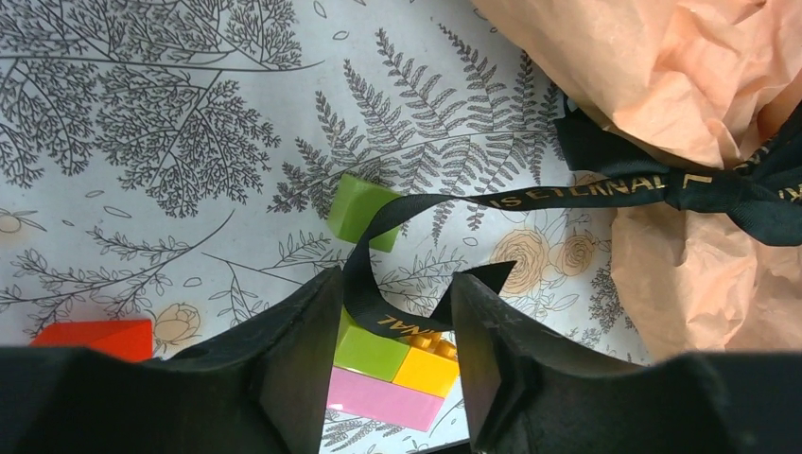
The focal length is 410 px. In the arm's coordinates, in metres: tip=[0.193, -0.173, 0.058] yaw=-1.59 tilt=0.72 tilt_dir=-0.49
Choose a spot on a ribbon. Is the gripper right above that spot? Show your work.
Ribbon: pixel (753, 191)
Going straight down, the gripper lands at: (371, 258)
Error right in the image ~ 0.136 m
Error up in the image ~ 0.032 m
Image right, in the arm's axes = (cos(yaw), sin(yaw)) = (cos(-1.59), sin(-1.59)) = (-0.019, -1.000)
Image up, in the arm's axes = (-sin(yaw), cos(yaw)) = (1.000, -0.019)
Move = error right * image right + error up * image up = 0.136 * (-0.019, -1.000) + 0.032 * (1.000, -0.019) = (0.029, -0.137) m
Goal = tip + move = (0.193, -0.173) + (0.029, -0.137) = (0.222, -0.310) m
Length of the move = sqrt(0.029**2 + (-0.137)**2) = 0.140 m
Lined up (within 0.02 m)? 0.140 >= 0.02, so no
